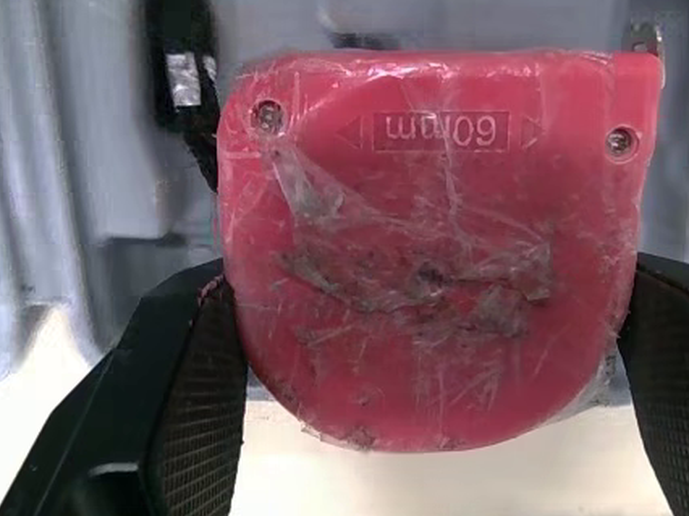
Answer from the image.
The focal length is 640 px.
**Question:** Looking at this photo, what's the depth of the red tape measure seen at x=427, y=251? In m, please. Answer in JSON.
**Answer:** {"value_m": 0.081}

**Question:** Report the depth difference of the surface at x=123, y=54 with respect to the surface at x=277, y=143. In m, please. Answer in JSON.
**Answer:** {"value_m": 0.026}

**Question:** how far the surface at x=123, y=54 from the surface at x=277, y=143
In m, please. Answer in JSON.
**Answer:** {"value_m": 0.043}

